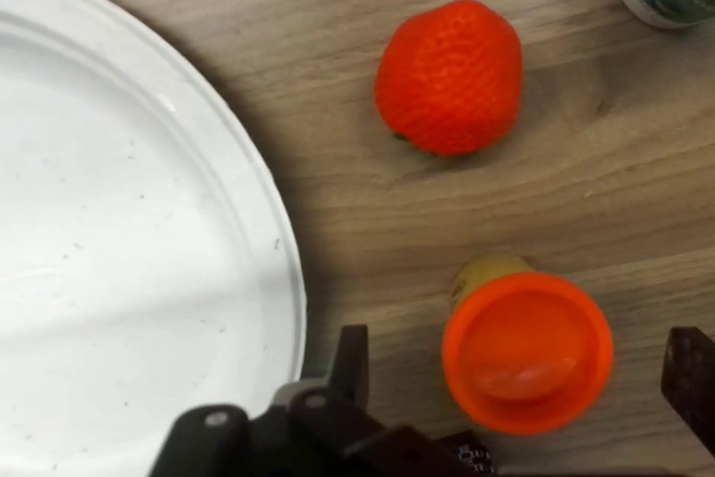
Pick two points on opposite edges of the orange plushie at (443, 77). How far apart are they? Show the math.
Real size ≈ 4.3 cm
Edge pixels: (376, 77), (522, 77)
Apparent size = 522 - 376 = 146 px
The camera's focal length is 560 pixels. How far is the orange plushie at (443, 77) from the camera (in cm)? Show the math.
Distance from the camera = focal length × real size / apparent size = 560 × 4.3 / 146 = 16.5 cm
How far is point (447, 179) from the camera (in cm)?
20.4
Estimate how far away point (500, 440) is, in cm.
23.6
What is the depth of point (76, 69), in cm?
18.0
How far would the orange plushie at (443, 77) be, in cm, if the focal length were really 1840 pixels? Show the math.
Distance from the camera = focal length × real size / apparent size = 1840 × 4.3 / 146 = 54.2 cm
